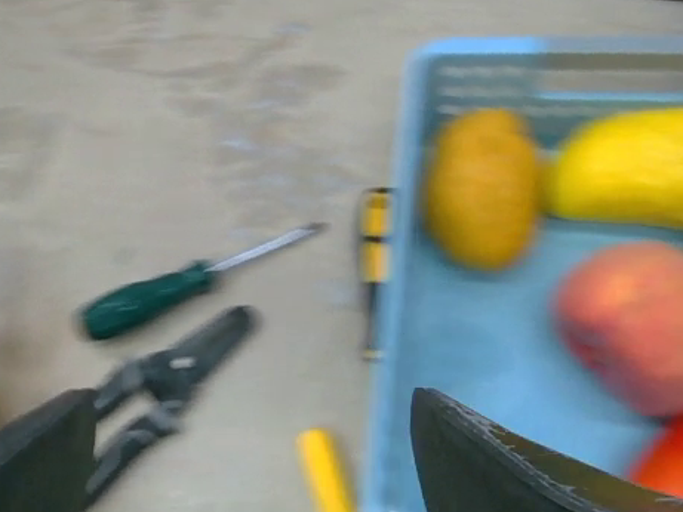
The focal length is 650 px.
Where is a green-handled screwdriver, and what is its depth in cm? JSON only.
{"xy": [134, 304], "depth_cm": 38.2}
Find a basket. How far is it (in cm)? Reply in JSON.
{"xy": [470, 345], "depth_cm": 34.9}
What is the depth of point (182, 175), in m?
0.442
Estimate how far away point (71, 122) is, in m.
0.483
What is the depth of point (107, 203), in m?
0.445
